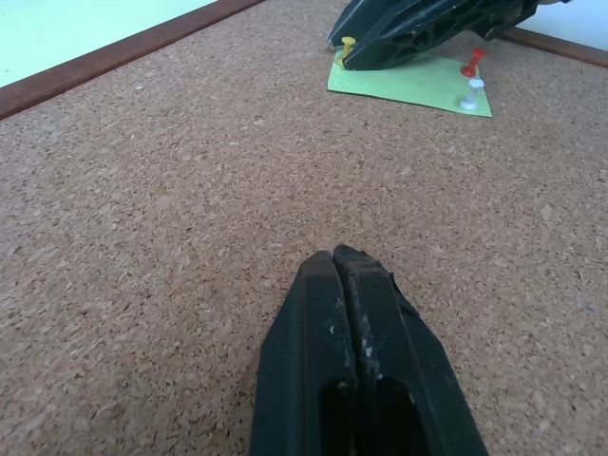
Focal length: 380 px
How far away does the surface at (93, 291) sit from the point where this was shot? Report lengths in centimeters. About 9.8 cm
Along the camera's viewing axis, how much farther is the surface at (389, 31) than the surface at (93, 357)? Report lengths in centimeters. About 7.6 cm
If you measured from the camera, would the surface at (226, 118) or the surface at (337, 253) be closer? The surface at (337, 253)
